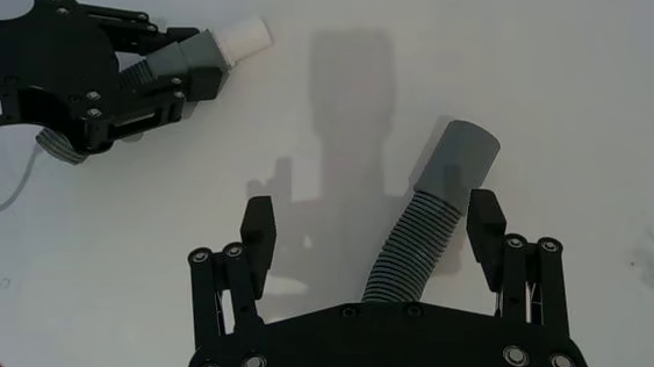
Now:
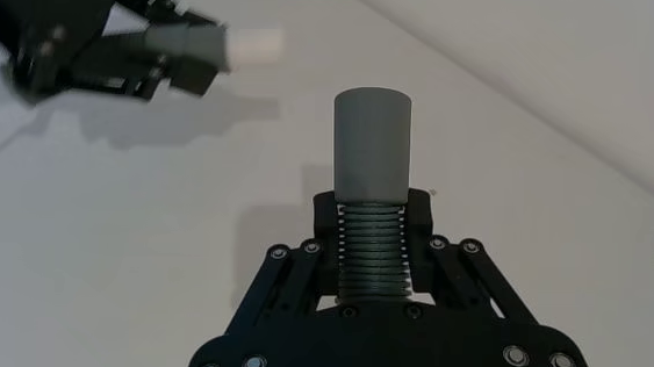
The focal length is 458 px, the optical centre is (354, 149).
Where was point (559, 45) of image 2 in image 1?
out of view
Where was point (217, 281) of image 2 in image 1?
[273, 149]
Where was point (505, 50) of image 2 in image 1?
out of view
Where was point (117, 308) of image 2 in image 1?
[185, 195]
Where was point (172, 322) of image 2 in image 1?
[241, 198]
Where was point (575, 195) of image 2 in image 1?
out of view
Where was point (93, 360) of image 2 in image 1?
[180, 246]
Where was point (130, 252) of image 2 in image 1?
[178, 139]
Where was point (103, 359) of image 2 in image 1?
[189, 243]
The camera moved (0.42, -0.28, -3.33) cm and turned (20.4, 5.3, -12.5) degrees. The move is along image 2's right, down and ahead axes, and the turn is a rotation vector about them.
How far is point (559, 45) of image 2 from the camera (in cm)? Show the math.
In image 1: out of view, so can't triangulate
Depth ≈ 38.4 cm
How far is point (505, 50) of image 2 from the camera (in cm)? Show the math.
In image 1: out of view, so can't triangulate
Depth ≈ 42.0 cm
